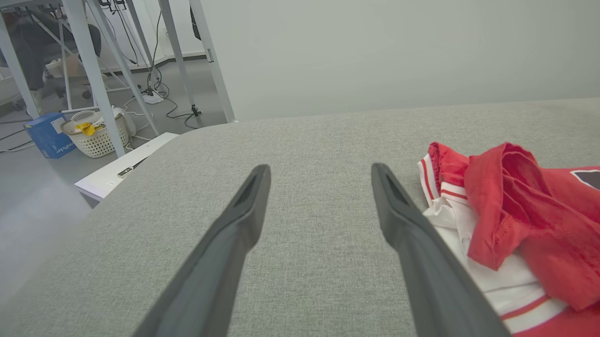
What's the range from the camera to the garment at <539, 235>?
5.9 inches
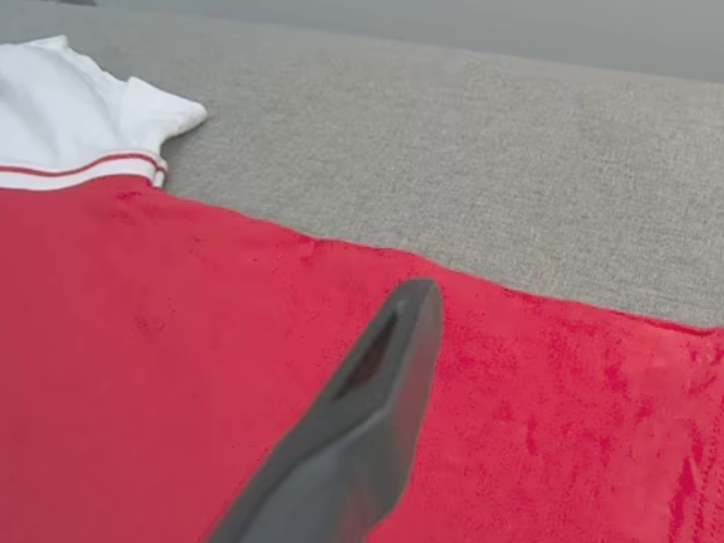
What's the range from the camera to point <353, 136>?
13.6 inches
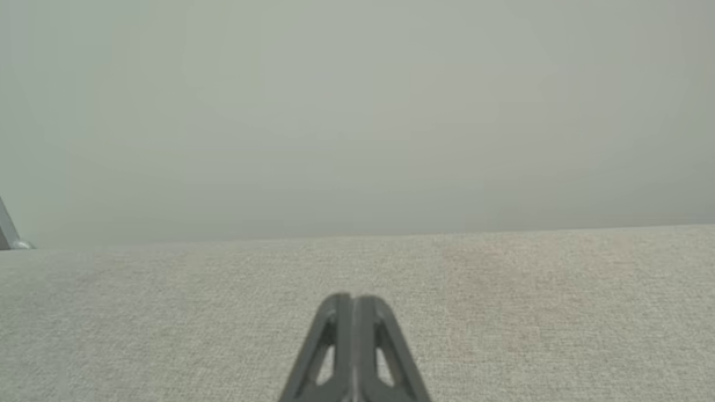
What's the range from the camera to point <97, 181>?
27.7 inches
